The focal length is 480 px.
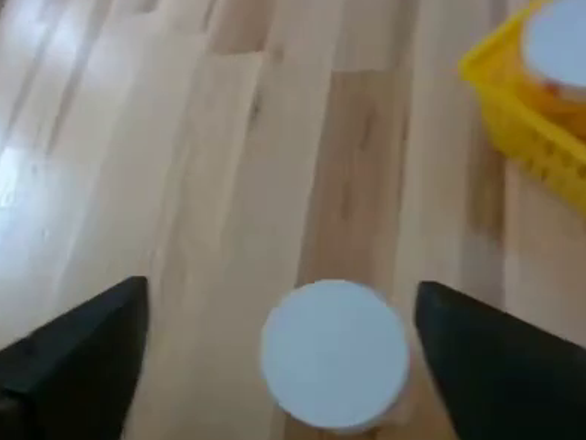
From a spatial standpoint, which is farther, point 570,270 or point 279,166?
point 279,166

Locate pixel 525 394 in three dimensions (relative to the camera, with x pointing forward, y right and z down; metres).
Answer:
(0.076, 0.035, 0.026)

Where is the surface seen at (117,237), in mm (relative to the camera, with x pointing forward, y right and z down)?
(262, -99, 10)

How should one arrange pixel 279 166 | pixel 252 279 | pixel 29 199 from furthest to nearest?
1. pixel 29 199
2. pixel 279 166
3. pixel 252 279

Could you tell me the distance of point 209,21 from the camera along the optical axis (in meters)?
0.317

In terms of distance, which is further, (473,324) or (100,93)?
(100,93)

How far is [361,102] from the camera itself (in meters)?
0.261

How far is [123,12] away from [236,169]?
177 mm

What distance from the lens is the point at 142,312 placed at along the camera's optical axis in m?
0.098

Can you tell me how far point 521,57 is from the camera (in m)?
0.176

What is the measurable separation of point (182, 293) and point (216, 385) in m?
0.049

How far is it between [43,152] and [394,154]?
22.3 cm

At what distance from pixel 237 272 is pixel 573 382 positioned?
0.181 meters

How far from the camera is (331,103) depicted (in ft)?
0.869

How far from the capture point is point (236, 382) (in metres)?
0.214

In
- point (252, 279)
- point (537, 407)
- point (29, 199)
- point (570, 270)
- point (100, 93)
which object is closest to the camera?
point (537, 407)

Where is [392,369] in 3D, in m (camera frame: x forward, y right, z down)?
(0.140, 0.028, 0.042)

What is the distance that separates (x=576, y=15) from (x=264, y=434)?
0.639ft

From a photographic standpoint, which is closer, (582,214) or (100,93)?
(582,214)

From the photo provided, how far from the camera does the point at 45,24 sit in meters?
0.364

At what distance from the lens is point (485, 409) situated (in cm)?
8.6

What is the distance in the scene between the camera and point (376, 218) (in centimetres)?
23.1
